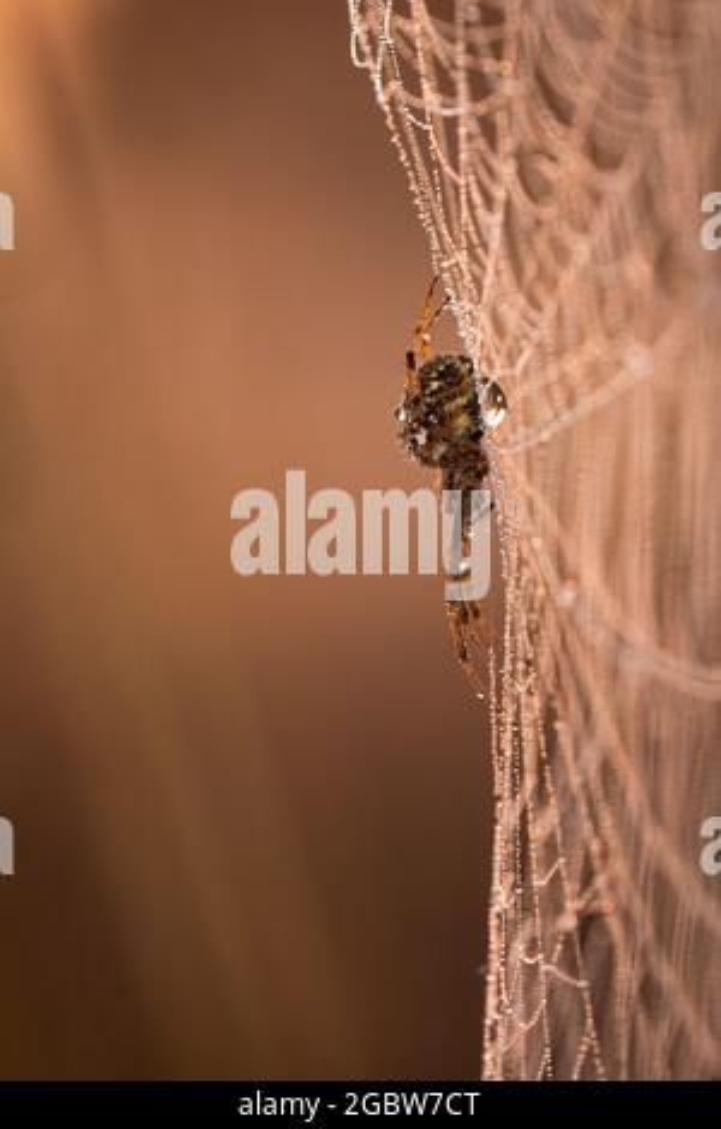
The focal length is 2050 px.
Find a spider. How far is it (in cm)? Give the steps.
Position in the image: (448, 440)
Endpoints: (433, 282), (477, 685)
Size in the image = √((477 − 433)² + (685 − 282)²) = 405 px
Real size ≈ 2.1 cm
Depth = focal length × real size ÷ size in the image = 2050 × 2.1 ÷ 405 = 10.6 cm
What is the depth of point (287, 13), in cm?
12.9
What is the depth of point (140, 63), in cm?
13.1
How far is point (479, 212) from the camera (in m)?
0.111
